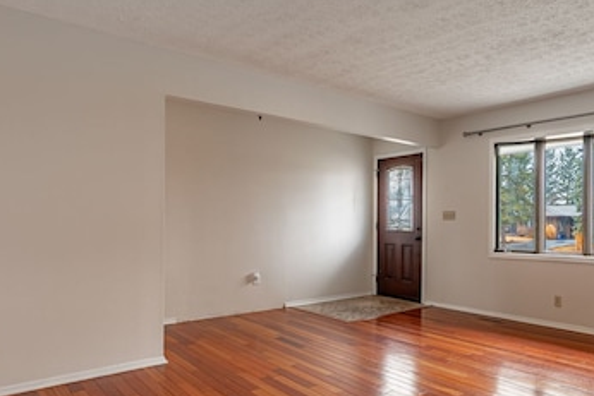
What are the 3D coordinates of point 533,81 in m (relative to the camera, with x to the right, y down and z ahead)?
(2.24, -1.11, 4.14)

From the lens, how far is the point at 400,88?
183 inches

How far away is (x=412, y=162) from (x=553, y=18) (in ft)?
12.3

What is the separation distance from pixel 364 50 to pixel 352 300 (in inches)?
151

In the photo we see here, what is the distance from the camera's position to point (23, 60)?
3.56 m

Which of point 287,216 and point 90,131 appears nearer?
point 90,131

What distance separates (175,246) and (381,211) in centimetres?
305

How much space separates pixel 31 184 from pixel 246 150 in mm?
2731

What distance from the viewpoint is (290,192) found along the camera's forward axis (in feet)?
20.7

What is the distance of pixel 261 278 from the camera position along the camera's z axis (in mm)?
6048

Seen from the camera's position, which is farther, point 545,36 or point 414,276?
point 414,276

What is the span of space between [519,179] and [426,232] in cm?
148

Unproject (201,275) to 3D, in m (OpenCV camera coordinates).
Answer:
(-1.03, 0.90, 5.64)

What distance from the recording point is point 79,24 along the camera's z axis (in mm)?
3708

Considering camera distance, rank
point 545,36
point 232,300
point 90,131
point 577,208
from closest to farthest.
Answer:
point 545,36 → point 90,131 → point 577,208 → point 232,300

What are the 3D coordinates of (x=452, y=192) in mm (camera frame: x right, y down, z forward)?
(2015, -69, 5759)

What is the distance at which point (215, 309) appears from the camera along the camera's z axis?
570cm

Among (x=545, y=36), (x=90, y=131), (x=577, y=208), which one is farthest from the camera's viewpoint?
(x=577, y=208)

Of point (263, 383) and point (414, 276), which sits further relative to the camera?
point (414, 276)

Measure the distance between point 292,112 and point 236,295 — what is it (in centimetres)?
245

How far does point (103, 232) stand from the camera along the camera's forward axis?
12.4ft

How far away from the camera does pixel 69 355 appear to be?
3621mm

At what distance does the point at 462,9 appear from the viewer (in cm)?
286
